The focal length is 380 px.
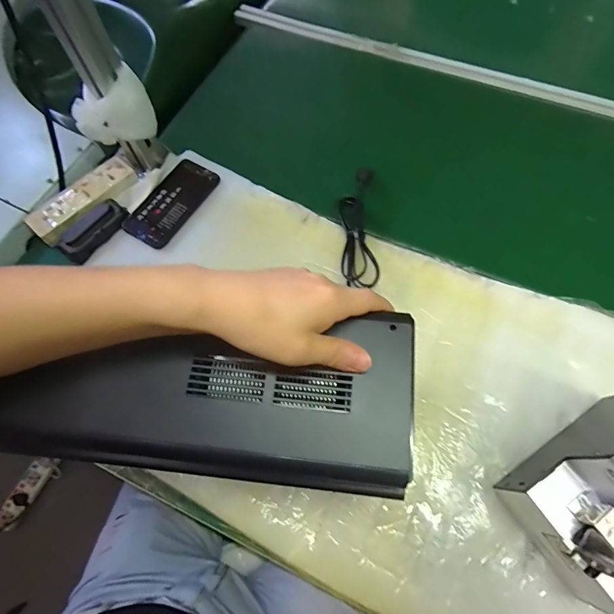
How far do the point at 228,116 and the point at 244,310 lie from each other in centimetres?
66.0

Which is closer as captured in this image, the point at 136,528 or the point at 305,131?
the point at 136,528

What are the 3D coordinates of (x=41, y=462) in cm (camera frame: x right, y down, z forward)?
(-82.1, 48.0, 117.3)

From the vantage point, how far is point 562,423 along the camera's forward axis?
1.511 ft

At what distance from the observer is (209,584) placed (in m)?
0.495

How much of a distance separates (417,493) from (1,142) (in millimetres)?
874

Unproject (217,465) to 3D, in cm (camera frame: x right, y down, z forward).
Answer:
(-6.6, 11.8, 28.3)

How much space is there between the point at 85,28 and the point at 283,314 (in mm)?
395

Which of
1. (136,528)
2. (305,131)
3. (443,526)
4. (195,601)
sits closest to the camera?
(443,526)

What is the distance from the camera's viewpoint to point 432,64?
0.732 metres

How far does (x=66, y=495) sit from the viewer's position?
1.185m

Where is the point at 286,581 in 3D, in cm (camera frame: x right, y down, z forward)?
(-2.8, 37.6, 52.1)

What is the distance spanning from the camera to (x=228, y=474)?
0.950 feet

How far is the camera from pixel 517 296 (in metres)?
0.513

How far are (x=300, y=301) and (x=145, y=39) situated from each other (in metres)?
0.670

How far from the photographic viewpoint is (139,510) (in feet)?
1.819

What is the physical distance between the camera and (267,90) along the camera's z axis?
0.789 metres

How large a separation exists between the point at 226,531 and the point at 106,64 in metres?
0.563

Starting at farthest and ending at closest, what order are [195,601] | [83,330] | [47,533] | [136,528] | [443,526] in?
[47,533]
[136,528]
[195,601]
[443,526]
[83,330]

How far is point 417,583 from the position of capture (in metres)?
0.400

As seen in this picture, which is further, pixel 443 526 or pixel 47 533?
pixel 47 533

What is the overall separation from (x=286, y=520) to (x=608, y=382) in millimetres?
436

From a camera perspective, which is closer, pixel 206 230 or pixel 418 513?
pixel 418 513
